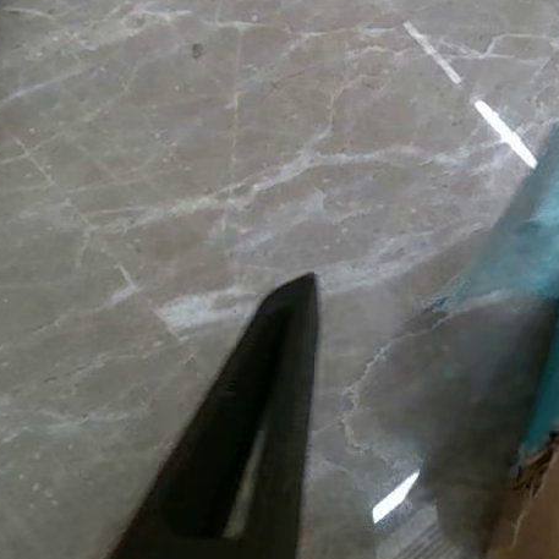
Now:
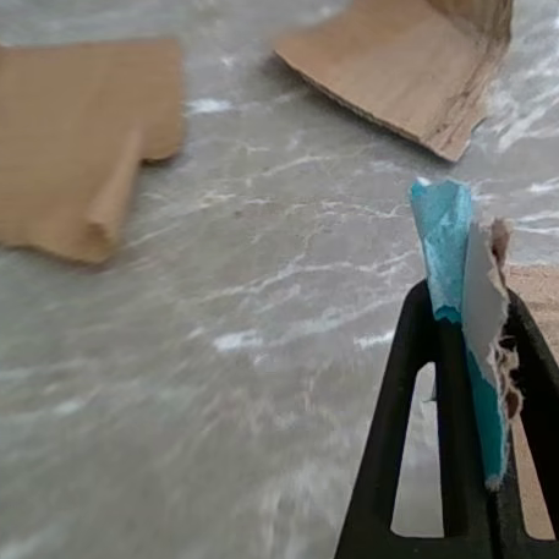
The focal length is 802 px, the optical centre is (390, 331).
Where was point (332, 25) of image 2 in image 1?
out of view
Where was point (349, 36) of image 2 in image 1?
out of view
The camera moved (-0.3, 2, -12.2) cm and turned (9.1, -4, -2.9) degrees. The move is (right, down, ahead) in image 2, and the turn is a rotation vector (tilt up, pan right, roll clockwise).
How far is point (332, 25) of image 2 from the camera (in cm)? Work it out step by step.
Same point in image 1: out of view, so can't triangulate
Depth by eye ~ 33.9 cm
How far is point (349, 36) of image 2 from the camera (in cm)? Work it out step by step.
Same point in image 1: out of view, so can't triangulate
Depth by eye ~ 33.4 cm
